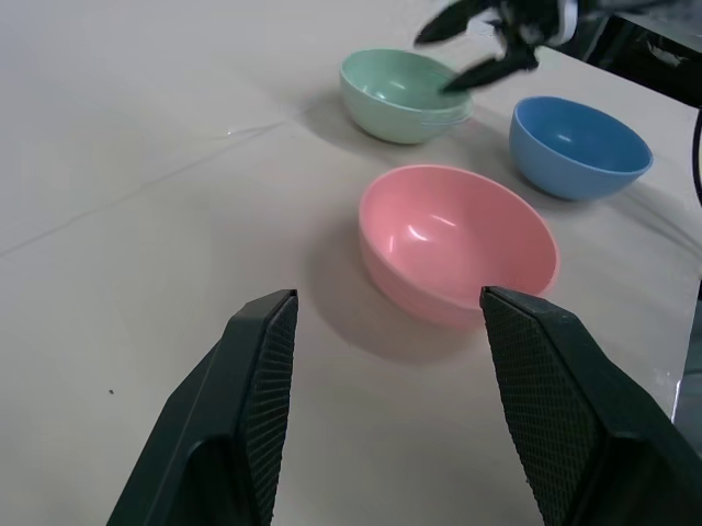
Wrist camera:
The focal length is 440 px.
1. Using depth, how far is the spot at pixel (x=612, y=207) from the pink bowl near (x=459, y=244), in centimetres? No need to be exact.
20 cm
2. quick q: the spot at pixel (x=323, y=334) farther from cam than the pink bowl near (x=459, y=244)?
No
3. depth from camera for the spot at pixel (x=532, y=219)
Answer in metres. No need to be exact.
0.30 m
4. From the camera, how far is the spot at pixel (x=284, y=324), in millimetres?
86 mm
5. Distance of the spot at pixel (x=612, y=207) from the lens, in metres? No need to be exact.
0.42 m
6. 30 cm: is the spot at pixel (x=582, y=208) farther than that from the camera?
Yes
